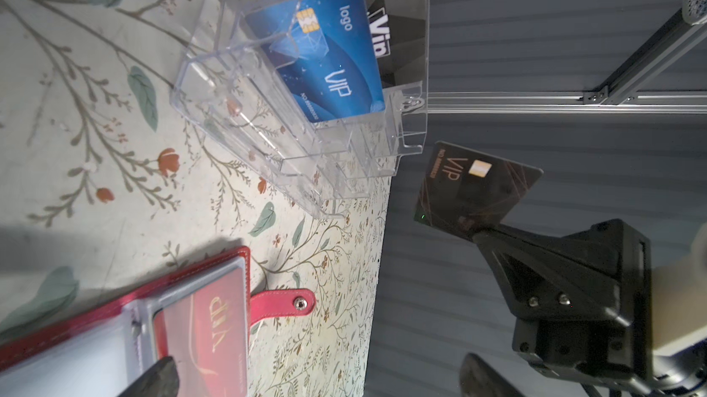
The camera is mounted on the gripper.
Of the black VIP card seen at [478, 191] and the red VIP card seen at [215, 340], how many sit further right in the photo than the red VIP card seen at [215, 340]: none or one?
one
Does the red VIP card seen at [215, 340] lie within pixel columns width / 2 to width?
no
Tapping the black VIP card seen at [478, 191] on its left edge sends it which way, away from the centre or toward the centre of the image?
away from the centre
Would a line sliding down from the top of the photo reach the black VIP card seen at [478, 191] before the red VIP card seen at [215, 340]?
yes
